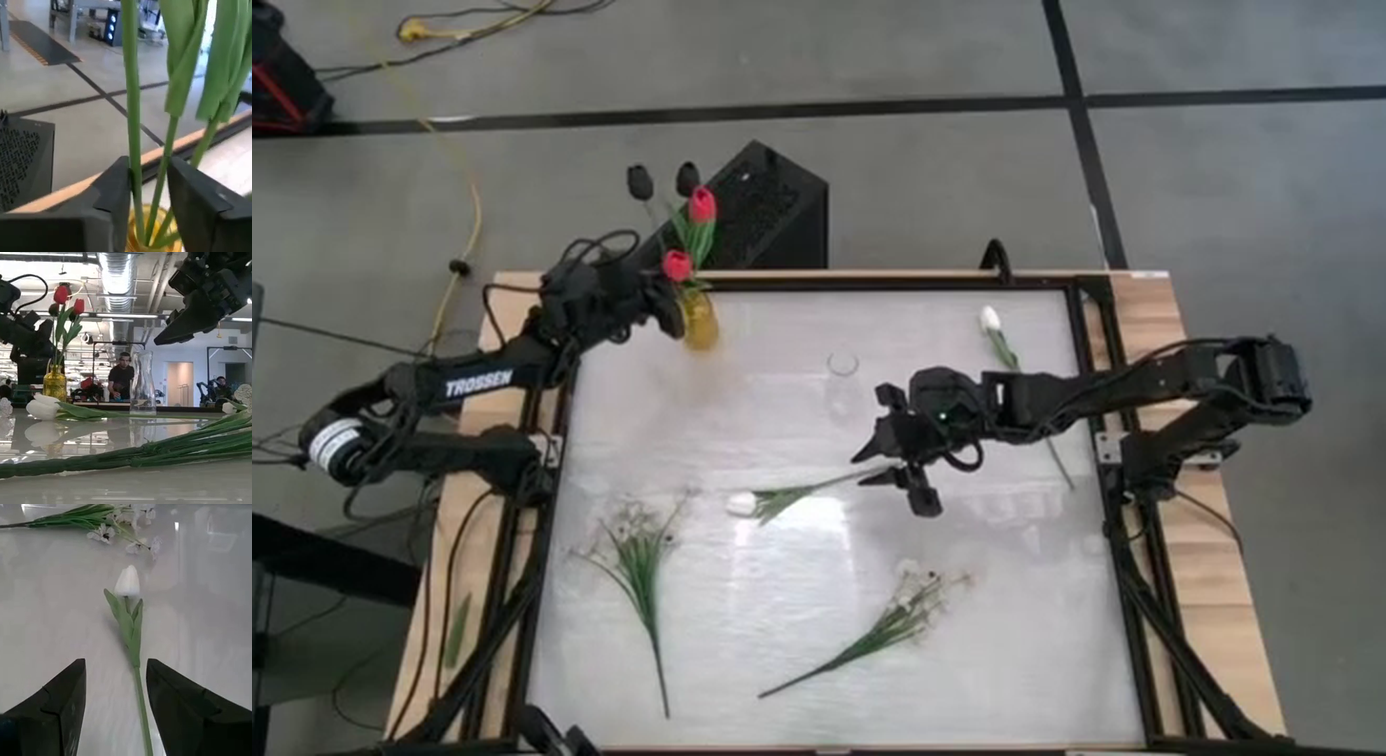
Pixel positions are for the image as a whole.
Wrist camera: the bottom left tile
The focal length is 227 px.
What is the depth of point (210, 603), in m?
0.295
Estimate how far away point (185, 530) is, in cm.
38.4
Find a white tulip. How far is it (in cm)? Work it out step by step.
Position in the image: (127, 582)
Opposite edges: (117, 581), (139, 581)
Apparent size = 139 - 117 = 22 px
True size ≈ 2.7 cm
Distance = focal length × true size / apparent size = 227 × 2.7 / 22 = 27.9 cm
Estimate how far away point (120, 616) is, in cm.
26.5
